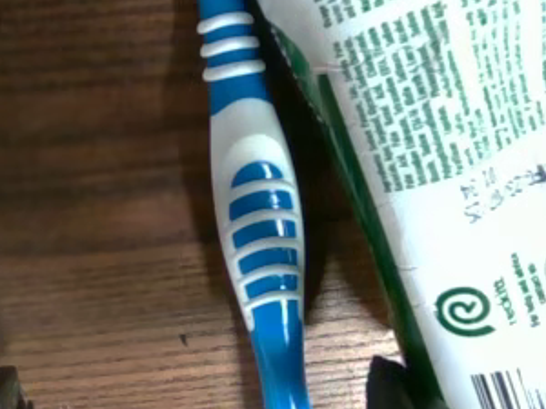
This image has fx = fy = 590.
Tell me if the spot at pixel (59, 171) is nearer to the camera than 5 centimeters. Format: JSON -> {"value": false}
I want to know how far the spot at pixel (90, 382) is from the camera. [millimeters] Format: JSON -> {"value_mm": 108}
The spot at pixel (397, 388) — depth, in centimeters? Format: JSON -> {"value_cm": 8.7}
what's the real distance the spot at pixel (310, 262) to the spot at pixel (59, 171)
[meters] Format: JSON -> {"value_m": 0.047}
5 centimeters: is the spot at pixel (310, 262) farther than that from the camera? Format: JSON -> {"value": true}
